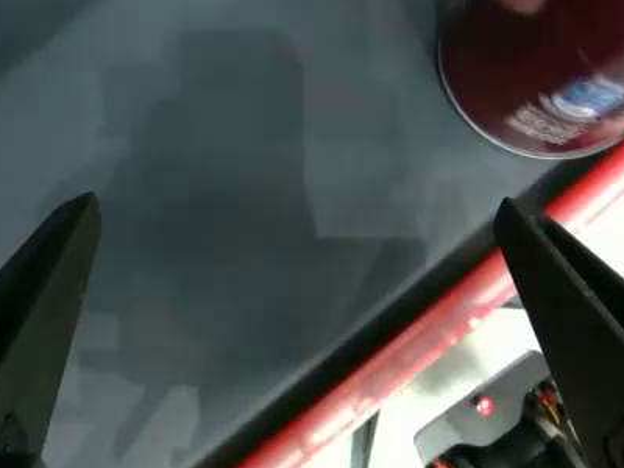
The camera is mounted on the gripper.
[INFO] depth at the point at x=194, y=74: 16.5 centimetres
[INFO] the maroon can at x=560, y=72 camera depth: 12.1 centimetres
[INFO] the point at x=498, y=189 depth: 16.1 centimetres
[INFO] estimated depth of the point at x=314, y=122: 16.3 centimetres
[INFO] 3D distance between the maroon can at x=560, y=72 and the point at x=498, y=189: 4.6 centimetres
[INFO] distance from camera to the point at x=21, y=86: 16.4 centimetres
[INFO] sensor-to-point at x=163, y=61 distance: 16.6 centimetres
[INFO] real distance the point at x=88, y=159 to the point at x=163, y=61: 4.1 centimetres
